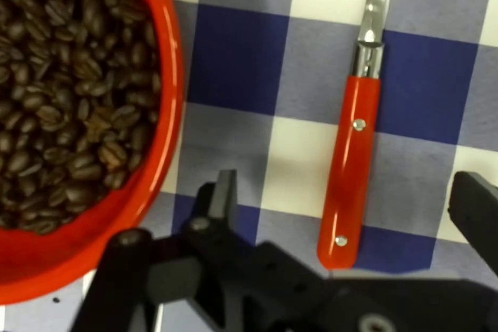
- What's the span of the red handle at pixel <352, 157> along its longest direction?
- I'd guess 8.3 centimetres.
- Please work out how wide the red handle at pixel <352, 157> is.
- 1.6 centimetres
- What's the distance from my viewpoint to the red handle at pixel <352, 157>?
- Estimated at 16.3 centimetres.
